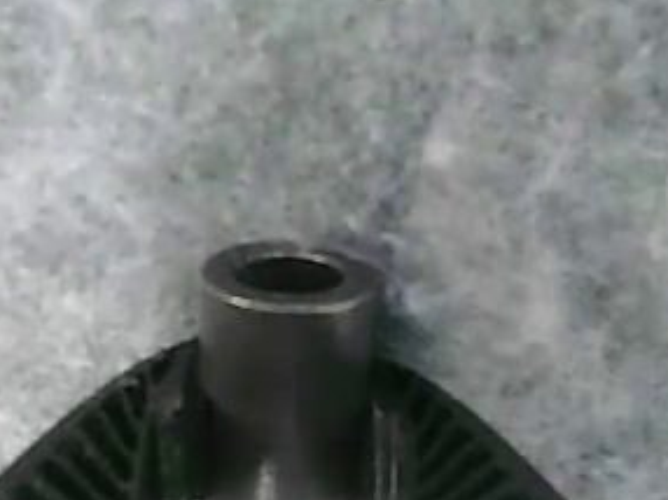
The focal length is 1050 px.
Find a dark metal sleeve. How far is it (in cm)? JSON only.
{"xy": [286, 311], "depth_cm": 10.5}
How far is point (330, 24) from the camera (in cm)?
11.3
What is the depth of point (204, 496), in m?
0.117
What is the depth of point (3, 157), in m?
0.120
